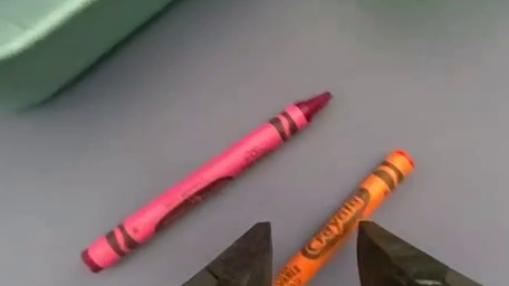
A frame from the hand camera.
If you convert top-origin pixel y to y-up coordinates using y' = height - y, which has the smaller y', the pink crayon at (186, 194) or the orange crayon at (310, 258)?
the orange crayon
Trading the positions of the orange crayon at (310, 258) and the pink crayon at (186, 194), which of them, the orange crayon at (310, 258) or the pink crayon at (186, 194), moves to the left?
the orange crayon
Once the picture is rotated 180 degrees, which would have the larger top-origin y pixel value, the orange crayon at (310, 258) or the pink crayon at (186, 194)?
the pink crayon
If the orange crayon at (310, 258) stays put and the pink crayon at (186, 194) is nudged so they separate, which way is the pink crayon at (186, 194) nudged, right or left, as the camera sees it?
left
